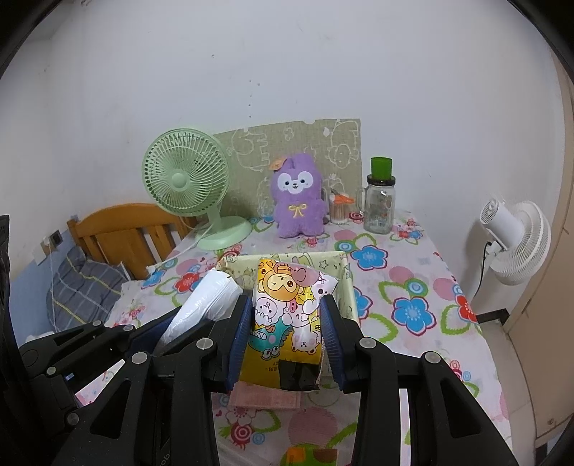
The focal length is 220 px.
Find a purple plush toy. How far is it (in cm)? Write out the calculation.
Location: (296, 185)
Edge pixels: (273, 198), (320, 193)
Apparent size = √((320 - 273)² + (198 - 193)²) = 47 px
Physical size ≈ 12.1 cm
Depth = focal length × physical size / apparent size = 220 × 12.1 / 47 = 56.6 cm
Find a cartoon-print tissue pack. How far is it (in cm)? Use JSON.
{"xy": [283, 351], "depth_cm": 10.8}
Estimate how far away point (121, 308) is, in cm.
52.1
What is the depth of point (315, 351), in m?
0.110
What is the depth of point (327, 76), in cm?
44.8
